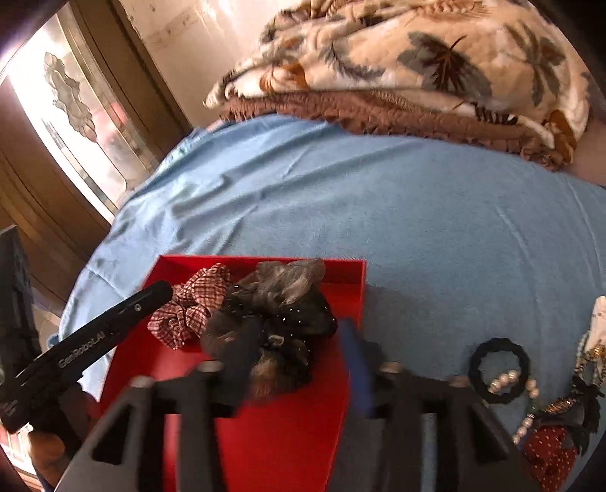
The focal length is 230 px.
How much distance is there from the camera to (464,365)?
129 mm

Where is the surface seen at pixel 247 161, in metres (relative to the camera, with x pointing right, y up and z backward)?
(-0.091, 0.176, -0.377)

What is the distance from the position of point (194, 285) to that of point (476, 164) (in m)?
0.386

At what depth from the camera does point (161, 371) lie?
0.191 m

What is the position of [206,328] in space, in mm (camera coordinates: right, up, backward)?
(-63, -46, -146)

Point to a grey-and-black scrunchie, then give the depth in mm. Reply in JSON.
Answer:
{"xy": [273, 322], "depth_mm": 143}

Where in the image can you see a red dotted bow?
(548,450)

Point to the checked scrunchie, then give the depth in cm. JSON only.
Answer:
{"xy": [189, 307], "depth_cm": 19.3}

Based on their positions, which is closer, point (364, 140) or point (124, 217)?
point (364, 140)

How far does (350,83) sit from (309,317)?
0.369 meters

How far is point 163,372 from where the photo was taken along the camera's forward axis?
0.190 meters

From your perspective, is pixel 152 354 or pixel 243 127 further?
pixel 243 127

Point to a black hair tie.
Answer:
(499, 371)

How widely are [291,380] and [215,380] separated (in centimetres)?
7.5

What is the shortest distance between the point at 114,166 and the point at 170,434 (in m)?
1.004

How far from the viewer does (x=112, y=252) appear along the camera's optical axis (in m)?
0.375

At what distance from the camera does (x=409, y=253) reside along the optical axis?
20.0 cm

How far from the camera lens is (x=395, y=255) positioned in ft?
0.667

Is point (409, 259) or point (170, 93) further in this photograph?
point (170, 93)

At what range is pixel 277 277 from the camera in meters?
0.156

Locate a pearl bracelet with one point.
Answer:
[526, 401]

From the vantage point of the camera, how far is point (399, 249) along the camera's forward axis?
205 mm
